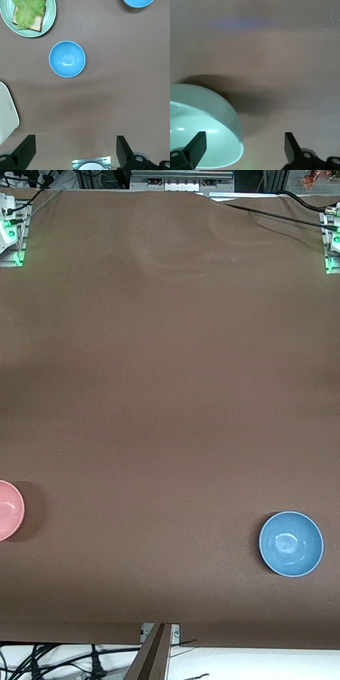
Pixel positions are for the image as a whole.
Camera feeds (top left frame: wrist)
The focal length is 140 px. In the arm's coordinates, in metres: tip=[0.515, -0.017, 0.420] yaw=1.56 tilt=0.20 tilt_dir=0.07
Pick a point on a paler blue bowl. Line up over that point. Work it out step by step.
Paler blue bowl: at (67, 59)
Where the gripper would land: (81, 72)
Error right in the image: about -0.053 m
Error up in the image: about 0.055 m
Image right, in the arm's axes = (cos(yaw), sin(yaw)) = (cos(1.56), sin(1.56)) = (0.011, 1.000)
Image up, in the arm's axes = (-sin(yaw), cos(yaw)) = (-1.000, 0.011)
Move = error right * image right + error up * image up = -0.053 * (0.011, 1.000) + 0.055 * (-1.000, 0.011) = (-0.056, -0.052) m
New position = tip + move = (0.515, -0.017) + (-0.056, -0.052) = (0.459, -0.069) m
Distance to move = sqrt((-0.056)^2 + (-0.052)^2) = 0.076 m
Lined up before moving (within 0.02 m)? 0.076 >= 0.02, so no
